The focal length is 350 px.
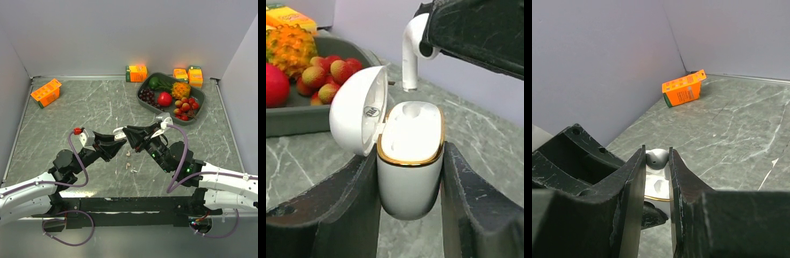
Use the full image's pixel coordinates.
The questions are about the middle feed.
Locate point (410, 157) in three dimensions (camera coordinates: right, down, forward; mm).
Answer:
(5, 9, 112)

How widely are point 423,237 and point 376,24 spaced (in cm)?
58.7

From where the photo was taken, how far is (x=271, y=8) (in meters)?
0.789

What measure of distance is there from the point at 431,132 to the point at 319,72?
0.504 m

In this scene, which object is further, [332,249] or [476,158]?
[476,158]

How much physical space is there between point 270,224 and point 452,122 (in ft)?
2.124

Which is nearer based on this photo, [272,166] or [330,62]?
[272,166]

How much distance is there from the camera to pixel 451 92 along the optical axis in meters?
0.829

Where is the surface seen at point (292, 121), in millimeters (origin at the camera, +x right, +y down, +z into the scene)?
(-151, -11, 531)

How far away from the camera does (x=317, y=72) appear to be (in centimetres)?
59.6

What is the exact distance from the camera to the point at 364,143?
0.382 ft

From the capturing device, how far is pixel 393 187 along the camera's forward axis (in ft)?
0.379

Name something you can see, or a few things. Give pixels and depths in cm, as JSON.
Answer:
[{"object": "white charging case", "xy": [409, 186], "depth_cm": 11.4}, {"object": "white earbud", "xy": [409, 58], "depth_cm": 12.8}]

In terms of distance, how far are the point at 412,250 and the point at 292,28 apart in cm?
43.6

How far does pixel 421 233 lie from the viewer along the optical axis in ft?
1.496

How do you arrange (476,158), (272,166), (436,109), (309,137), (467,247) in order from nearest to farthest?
(467,247)
(436,109)
(272,166)
(309,137)
(476,158)

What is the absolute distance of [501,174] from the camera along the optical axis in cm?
58.1

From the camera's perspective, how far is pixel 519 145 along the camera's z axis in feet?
2.165
